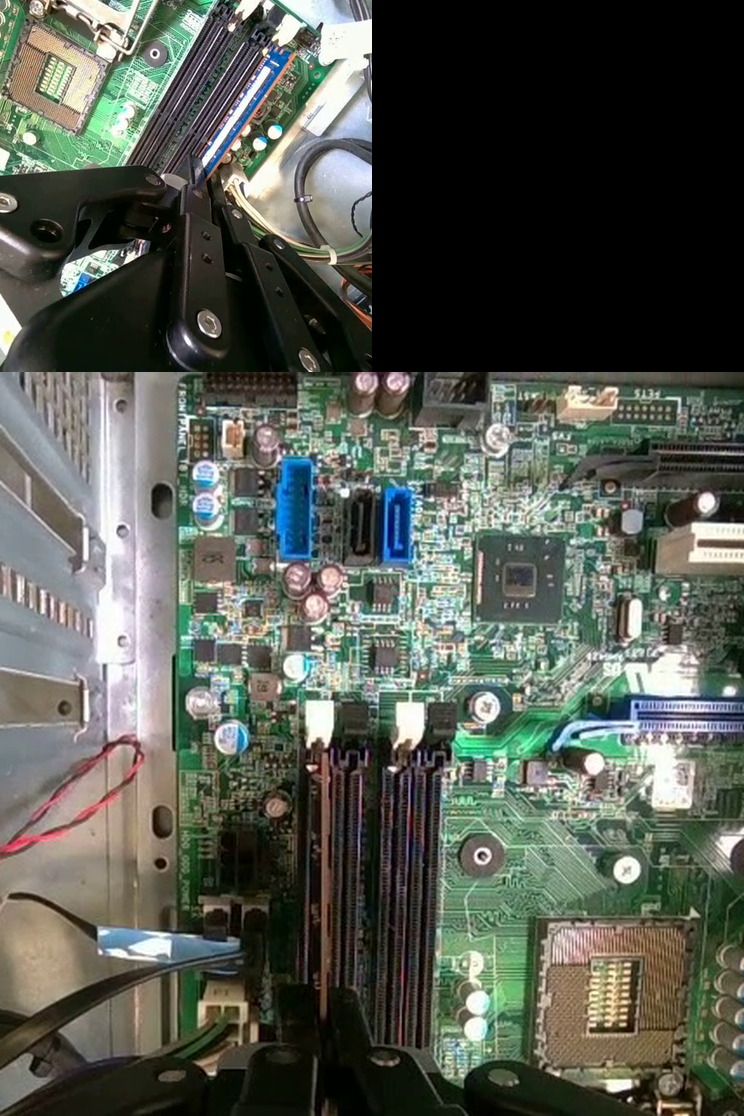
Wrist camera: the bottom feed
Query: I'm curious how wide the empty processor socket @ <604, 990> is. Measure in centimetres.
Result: 4.1 cm
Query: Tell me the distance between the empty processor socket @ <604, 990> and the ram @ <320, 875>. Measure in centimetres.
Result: 8.7 cm
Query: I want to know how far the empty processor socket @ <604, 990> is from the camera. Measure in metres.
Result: 0.186 m
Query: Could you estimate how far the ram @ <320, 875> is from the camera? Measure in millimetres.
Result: 169 mm
